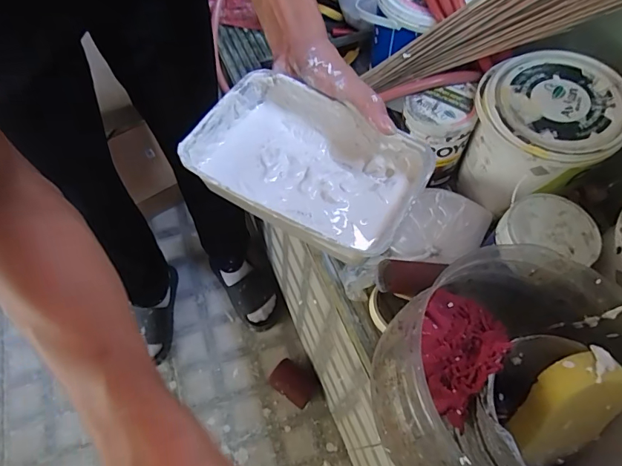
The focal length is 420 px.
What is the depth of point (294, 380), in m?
1.012
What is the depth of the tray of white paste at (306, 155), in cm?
32.7
